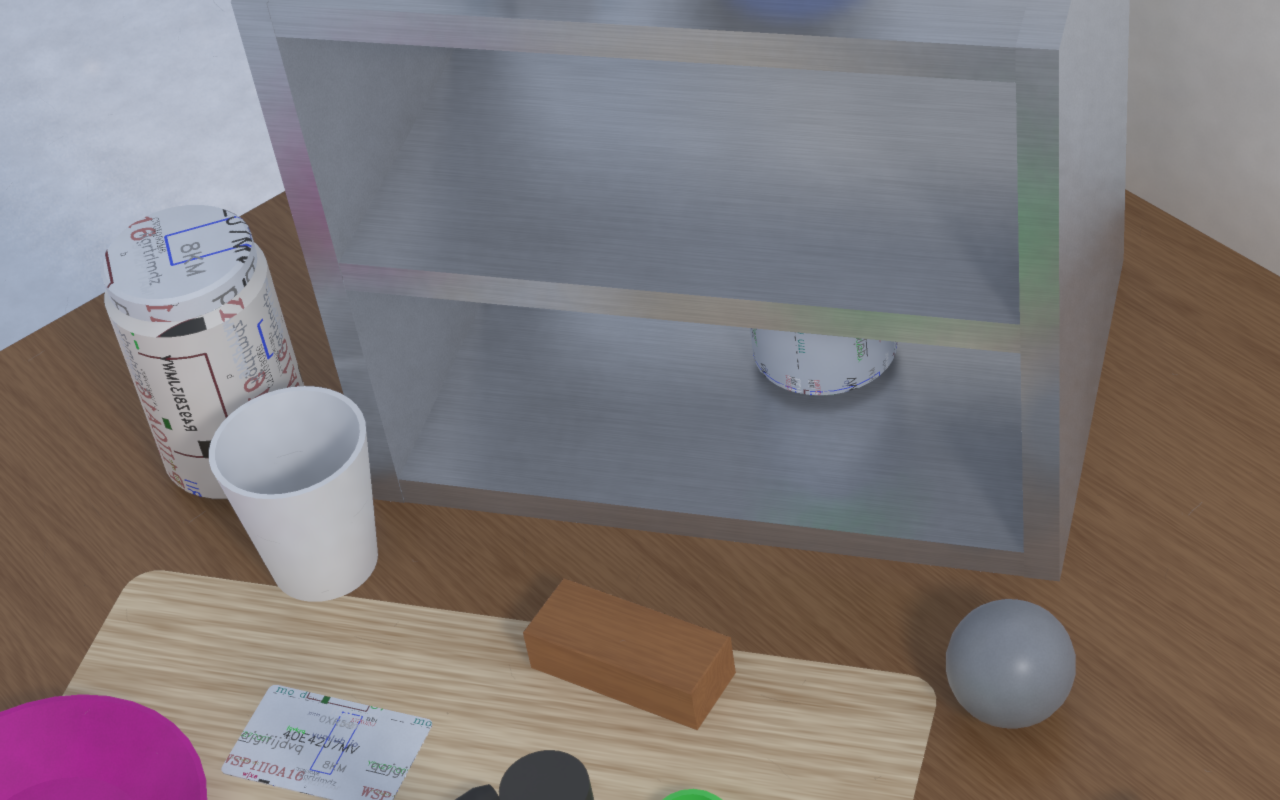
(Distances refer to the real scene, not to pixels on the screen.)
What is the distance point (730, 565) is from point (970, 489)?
12.1 cm

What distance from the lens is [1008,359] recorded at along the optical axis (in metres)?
1.200

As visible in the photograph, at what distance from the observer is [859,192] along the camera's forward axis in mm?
1084

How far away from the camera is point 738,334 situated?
1.238 meters

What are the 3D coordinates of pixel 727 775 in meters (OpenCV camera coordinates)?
(0.039, 0.167, 1.052)

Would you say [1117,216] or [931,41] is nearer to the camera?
[931,41]

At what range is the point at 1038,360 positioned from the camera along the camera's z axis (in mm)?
1017

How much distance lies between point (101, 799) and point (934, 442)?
16.98 inches

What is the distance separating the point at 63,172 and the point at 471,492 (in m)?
1.770

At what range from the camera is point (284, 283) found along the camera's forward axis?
1.342 metres

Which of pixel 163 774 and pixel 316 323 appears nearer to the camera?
pixel 163 774

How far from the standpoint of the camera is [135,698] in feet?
3.702

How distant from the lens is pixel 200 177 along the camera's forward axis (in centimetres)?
277.6

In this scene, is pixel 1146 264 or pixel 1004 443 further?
pixel 1146 264

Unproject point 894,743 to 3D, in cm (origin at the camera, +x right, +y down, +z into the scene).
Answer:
(11.3, 15.3, 105.4)

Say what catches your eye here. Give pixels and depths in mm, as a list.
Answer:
- cup (293, 455): 1167 mm
- card (327, 746): 1091 mm

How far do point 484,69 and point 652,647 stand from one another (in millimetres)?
313

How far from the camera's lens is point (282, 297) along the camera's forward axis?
4.373 feet
